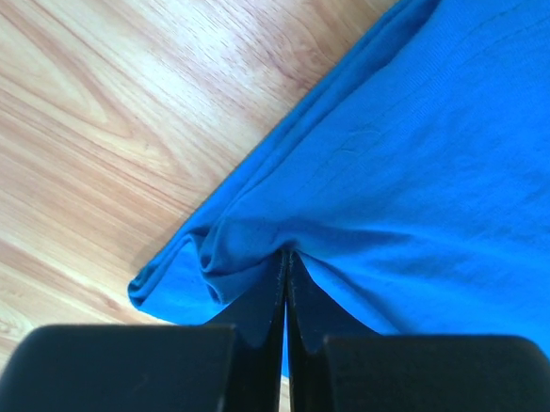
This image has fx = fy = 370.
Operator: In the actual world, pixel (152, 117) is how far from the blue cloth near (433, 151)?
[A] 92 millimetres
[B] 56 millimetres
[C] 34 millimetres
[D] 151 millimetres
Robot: [A] 92 millimetres
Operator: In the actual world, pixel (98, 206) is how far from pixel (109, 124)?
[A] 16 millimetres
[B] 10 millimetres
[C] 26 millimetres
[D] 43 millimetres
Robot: [D] 43 millimetres
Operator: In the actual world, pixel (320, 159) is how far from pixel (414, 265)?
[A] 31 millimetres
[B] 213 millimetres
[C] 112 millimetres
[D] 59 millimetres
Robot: [D] 59 millimetres
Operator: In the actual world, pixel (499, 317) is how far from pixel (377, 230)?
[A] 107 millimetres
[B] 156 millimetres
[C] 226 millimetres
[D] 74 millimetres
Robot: [D] 74 millimetres
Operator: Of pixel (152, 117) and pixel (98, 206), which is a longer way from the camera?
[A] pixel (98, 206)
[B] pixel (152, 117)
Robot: [A] pixel (98, 206)
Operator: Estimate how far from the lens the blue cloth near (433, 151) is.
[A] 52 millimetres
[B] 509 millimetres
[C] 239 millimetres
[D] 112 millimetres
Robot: [D] 112 millimetres
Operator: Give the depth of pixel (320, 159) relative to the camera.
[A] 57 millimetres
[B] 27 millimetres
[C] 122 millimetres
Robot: [C] 122 millimetres
